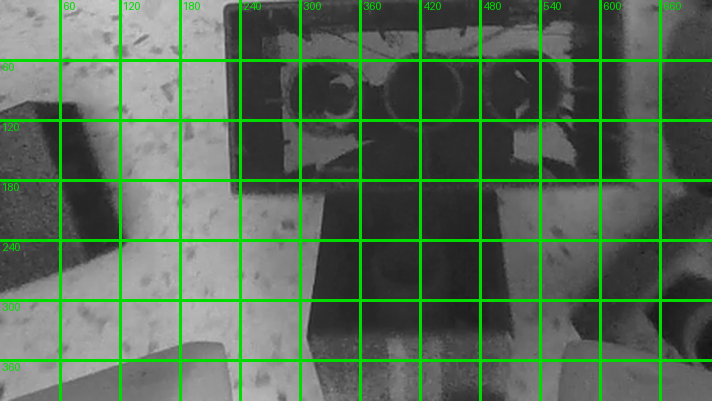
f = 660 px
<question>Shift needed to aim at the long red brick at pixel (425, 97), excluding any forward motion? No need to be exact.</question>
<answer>1 cm to the right; 3 cm up</answer>
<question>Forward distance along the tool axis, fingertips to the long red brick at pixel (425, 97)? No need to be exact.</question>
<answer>~3 cm</answer>
